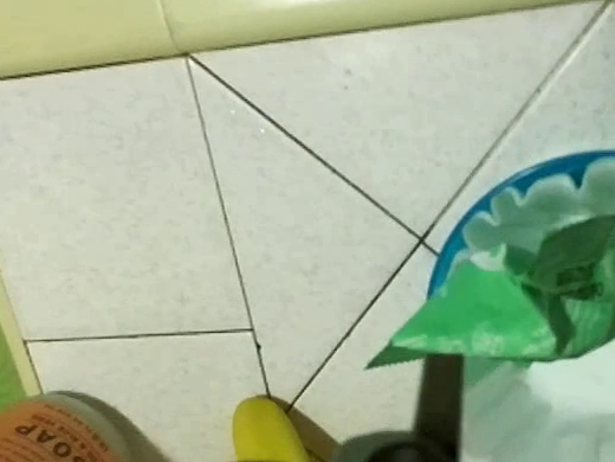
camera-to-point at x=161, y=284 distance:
37.4 cm
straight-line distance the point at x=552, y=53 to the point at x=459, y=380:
17.8 cm
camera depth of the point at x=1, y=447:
36.0 cm
